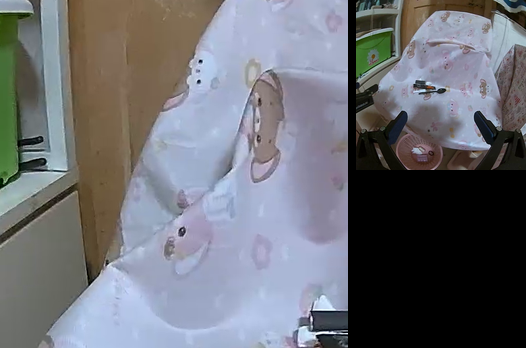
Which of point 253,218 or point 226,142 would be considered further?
point 226,142

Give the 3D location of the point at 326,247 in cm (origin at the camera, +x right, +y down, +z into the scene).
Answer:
(12.6, 5.6, 31.5)

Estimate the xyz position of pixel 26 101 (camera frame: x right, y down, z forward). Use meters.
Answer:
(-0.234, -0.128, 0.626)

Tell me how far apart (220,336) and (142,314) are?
0.063 meters

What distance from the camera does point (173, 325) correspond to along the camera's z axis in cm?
28.8

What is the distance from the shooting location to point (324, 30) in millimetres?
457

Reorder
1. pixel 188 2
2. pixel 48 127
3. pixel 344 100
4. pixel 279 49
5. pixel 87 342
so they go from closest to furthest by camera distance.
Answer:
pixel 87 342 < pixel 344 100 < pixel 279 49 < pixel 48 127 < pixel 188 2

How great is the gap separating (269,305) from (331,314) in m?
0.051

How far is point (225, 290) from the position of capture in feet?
0.970

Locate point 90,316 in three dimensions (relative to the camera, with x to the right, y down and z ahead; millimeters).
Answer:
(-60, 98, 268)

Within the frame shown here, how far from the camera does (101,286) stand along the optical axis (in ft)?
0.937

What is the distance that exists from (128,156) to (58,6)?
1.110 feet

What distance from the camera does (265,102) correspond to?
0.316m

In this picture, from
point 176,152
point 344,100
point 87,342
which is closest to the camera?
point 87,342

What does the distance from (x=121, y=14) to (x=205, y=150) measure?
41.2 centimetres

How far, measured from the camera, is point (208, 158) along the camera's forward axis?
0.413 m

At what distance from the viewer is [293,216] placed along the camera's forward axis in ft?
1.046

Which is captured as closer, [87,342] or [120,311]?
[87,342]

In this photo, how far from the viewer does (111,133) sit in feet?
2.554

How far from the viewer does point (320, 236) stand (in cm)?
31.6

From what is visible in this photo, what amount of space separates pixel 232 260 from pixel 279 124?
115 mm

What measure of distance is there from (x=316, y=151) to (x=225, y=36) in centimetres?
20.1

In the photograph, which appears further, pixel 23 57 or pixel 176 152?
pixel 23 57
